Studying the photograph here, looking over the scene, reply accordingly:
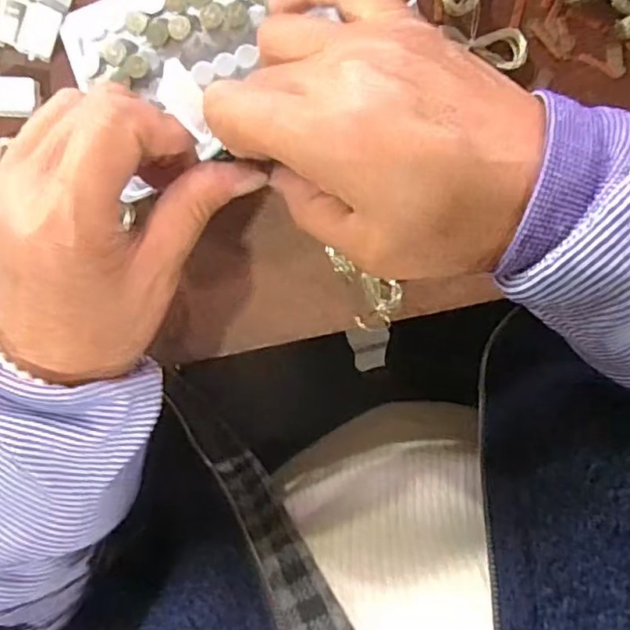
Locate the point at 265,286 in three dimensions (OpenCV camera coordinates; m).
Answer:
(-0.028, -0.017, 0.334)

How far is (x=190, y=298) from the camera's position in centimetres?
33.4

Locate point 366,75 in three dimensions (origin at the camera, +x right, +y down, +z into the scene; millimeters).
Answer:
(17, -79, 193)

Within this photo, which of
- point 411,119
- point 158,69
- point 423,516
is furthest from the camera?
point 423,516

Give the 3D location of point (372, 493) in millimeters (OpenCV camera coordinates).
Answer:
(32, 98, 339)

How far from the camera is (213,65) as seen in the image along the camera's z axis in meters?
0.292

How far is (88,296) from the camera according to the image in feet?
0.697

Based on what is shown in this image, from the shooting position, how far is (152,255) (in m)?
0.229

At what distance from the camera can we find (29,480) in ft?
0.770

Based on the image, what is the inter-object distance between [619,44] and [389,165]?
19.5 centimetres

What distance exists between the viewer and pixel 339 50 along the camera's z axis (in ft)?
0.676

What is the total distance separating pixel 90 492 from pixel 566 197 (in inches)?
8.21

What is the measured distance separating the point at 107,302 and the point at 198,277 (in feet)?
0.386

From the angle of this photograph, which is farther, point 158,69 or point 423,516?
point 423,516

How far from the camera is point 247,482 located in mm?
362

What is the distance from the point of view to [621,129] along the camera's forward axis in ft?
0.649

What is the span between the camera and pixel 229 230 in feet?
1.080

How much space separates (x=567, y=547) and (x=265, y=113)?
201mm

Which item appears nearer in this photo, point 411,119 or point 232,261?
point 411,119

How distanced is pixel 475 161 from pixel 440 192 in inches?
0.57

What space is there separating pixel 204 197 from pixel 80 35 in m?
0.133

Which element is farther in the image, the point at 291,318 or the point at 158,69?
the point at 291,318

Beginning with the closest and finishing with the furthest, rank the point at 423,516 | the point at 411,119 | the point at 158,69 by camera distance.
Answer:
1. the point at 411,119
2. the point at 158,69
3. the point at 423,516
